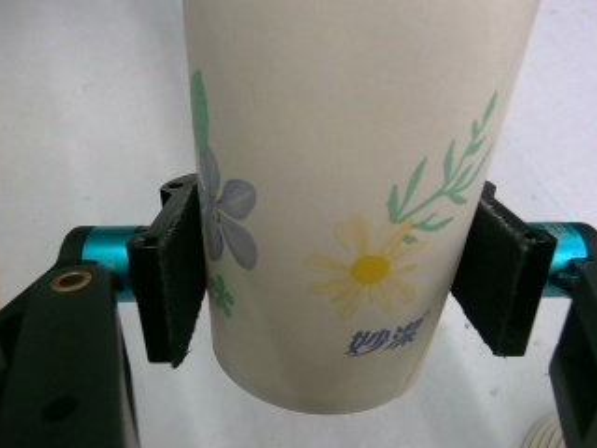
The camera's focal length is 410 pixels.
Operator: Depth reading at the cup located at (342, 187)?
Robot: 2.6 inches.
